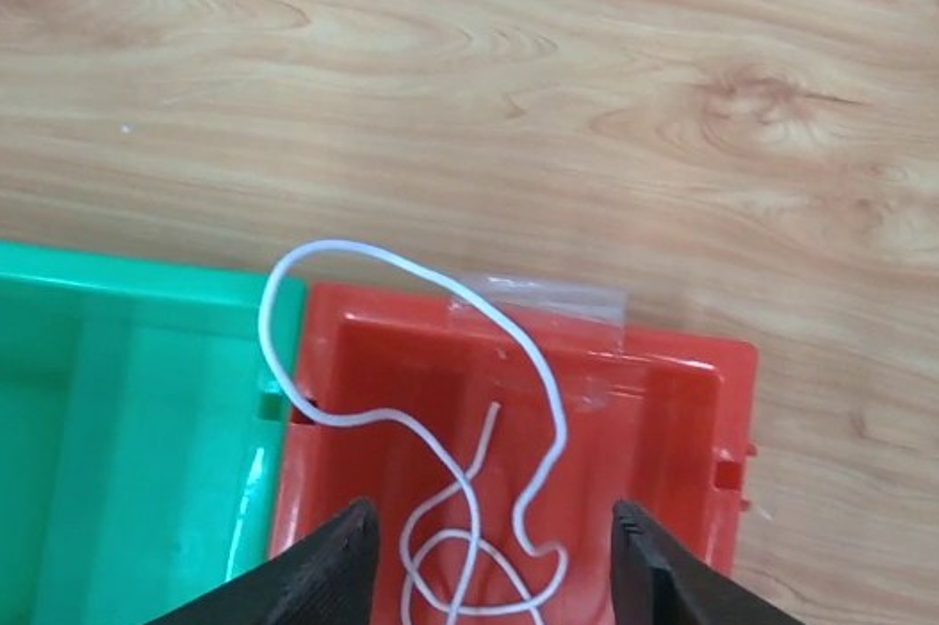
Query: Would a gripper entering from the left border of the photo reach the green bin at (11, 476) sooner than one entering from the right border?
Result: yes
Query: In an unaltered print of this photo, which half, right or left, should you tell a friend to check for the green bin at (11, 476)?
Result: left
